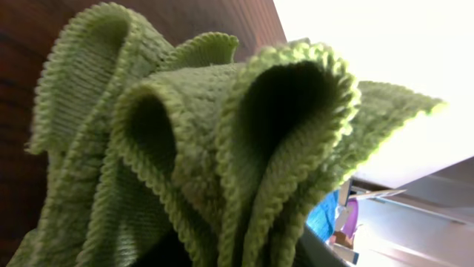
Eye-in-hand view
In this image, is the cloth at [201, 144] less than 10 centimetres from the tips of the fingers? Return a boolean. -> true
